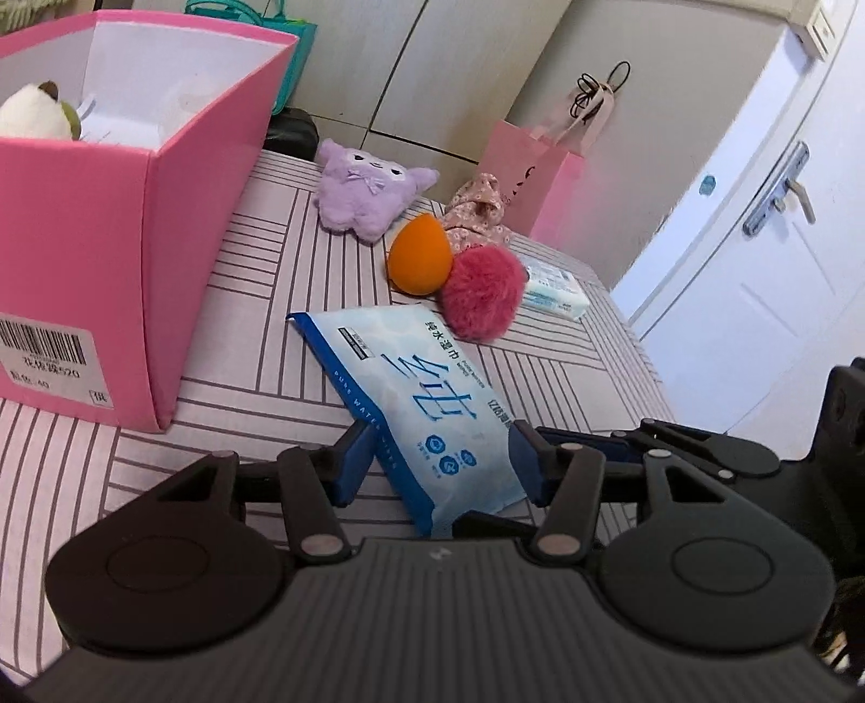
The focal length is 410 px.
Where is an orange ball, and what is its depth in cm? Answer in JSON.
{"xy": [421, 257], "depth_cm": 23.5}
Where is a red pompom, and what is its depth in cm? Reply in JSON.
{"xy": [481, 293], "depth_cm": 22.6}
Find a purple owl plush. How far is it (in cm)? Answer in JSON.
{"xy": [365, 191], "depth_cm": 26.5}
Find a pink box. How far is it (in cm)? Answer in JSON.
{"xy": [112, 223], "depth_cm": 6.2}
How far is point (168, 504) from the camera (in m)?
0.062
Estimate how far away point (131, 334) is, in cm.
8.3
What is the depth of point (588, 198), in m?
0.707
